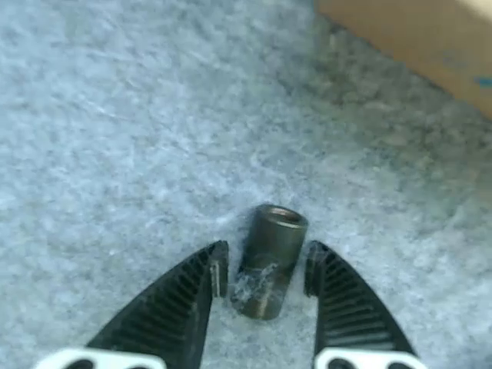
Lengthwise, the sleeve comes in at around four centimetres.
The z-distance from the camera to the sleeve is eleven centimetres.
